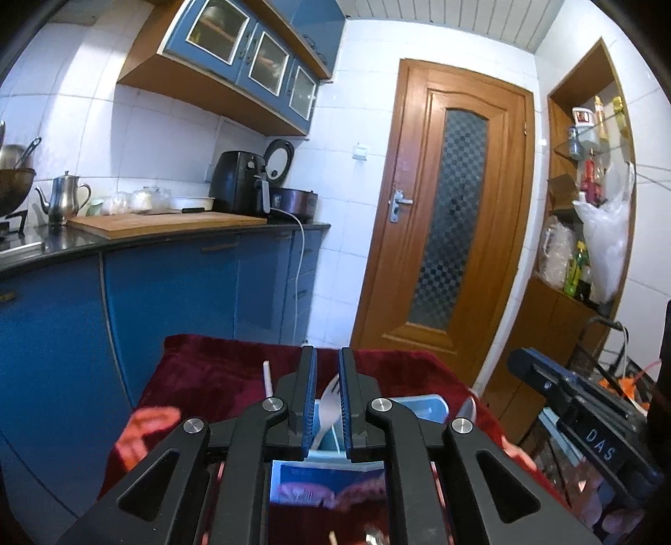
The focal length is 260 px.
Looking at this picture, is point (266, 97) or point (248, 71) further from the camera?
point (266, 97)

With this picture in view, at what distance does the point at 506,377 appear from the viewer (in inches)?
41.43

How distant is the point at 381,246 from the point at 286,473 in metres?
1.33

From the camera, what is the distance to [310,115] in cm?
133.2

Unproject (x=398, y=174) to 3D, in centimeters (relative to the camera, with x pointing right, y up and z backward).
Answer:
(37.3, 61.5, -128.6)

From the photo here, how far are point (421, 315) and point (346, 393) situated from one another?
1.46 meters

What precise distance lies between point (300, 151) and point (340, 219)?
1.661 ft

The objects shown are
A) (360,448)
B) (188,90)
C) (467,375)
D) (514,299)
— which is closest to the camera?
(360,448)

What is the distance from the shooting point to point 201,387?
344mm

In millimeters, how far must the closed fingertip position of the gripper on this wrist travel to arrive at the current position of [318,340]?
1601

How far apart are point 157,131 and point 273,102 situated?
21.69 inches

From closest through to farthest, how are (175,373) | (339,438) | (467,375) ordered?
(339,438)
(175,373)
(467,375)

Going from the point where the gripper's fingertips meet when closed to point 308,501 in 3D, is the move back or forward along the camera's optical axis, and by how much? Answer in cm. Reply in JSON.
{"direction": "forward", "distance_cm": 6.6}

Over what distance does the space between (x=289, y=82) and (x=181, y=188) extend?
761 mm

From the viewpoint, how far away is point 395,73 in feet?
3.73

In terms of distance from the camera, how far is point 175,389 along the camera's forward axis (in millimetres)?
320

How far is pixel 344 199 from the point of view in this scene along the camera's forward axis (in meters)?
1.44

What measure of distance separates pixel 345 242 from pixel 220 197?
762 mm

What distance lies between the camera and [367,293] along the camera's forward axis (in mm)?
1498

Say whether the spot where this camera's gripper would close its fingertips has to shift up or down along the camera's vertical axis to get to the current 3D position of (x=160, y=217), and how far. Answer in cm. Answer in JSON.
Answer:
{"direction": "up", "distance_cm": 23.0}

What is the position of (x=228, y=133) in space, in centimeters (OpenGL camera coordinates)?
(-54.7, 83.2, -114.5)

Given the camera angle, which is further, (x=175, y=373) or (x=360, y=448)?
(x=175, y=373)

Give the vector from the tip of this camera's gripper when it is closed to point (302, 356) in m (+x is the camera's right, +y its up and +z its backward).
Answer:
(-0.012, 0.004, 0.019)

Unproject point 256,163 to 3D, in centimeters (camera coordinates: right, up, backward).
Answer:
(-32.0, 53.6, -100.1)

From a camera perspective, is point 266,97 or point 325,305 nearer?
point 266,97

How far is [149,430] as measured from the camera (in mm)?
234

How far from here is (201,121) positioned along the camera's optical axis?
949 mm
